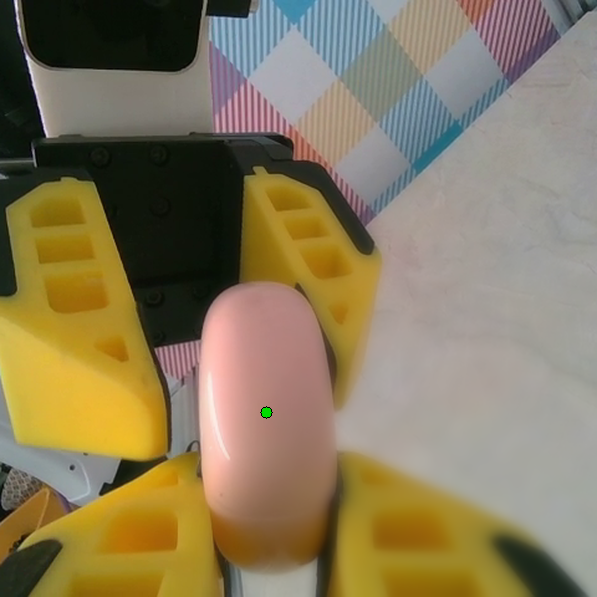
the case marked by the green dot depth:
66 millimetres
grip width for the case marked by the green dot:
19 millimetres
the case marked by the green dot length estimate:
43 millimetres
